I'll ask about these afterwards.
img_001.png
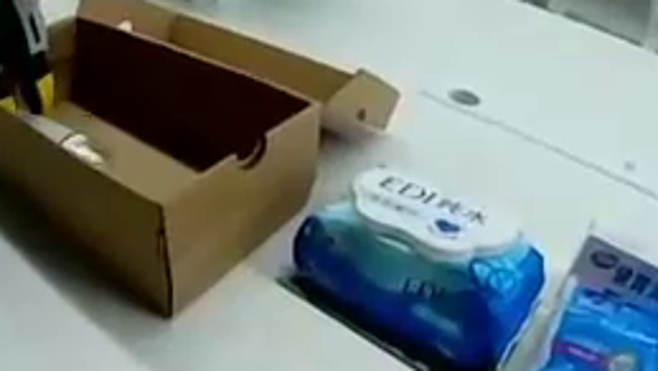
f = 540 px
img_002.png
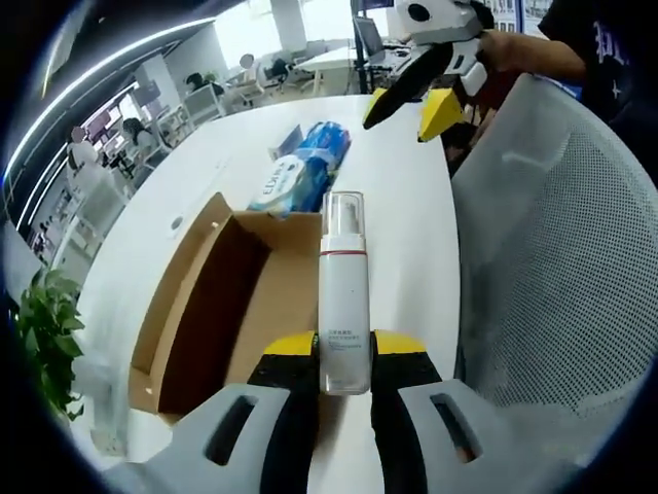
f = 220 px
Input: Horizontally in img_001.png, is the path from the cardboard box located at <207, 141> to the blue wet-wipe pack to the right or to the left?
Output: right
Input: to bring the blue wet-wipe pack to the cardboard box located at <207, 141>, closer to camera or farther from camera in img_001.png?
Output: farther
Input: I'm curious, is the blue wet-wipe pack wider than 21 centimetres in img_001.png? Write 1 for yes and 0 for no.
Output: 0
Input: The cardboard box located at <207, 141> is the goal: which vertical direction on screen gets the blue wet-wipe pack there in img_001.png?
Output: up
